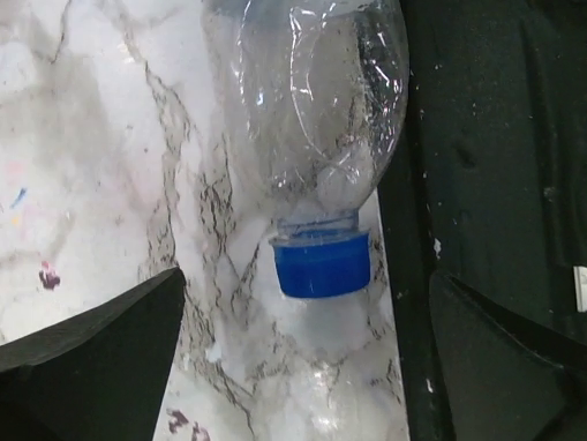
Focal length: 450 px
<question>Tell me how far into the scene the marble table at (59, 114) sits, measured from the camera. (Unit: millimetres) Just the number.</question>
<answer>189</answer>
<question>Could you tell me how far apart the black rail at (508, 114) and the marble table at (59, 114) really are (millimetres)? Just the number.</question>
<answer>173</answer>
<question>At what distance from the camera does the black rail at (508, 114) appear (millimetres)? Just the number.</question>
<answer>152</answer>
<question>Pick the nearer of the spot at pixel (418, 299) and the spot at pixel (528, 344).</question>
<answer>spot at pixel (528, 344)</answer>
<question>Report the point-to-point distance between the spot at pixel (522, 89) and the spot at pixel (418, 299). (Unit: millimetres) Just the number.</question>
<answer>83</answer>
<question>Which one is closer up, the spot at pixel (108, 331) or the spot at pixel (258, 426)?</question>
<answer>spot at pixel (108, 331)</answer>
<question>Estimate how far from the lens the spot at pixel (168, 111) is. (Unit: millimetres) Just the number.</question>
<answer>179</answer>
